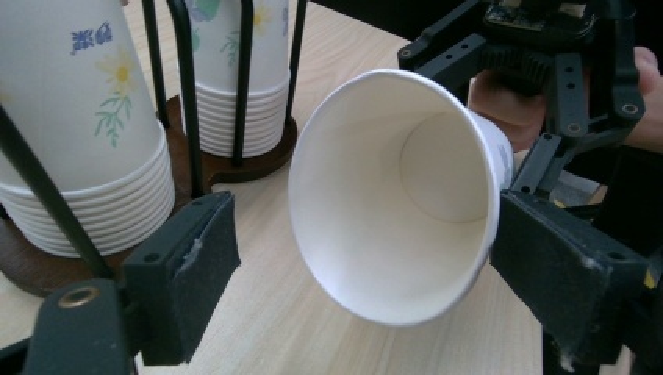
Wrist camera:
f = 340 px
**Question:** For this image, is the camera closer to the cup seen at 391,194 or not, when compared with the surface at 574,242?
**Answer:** no

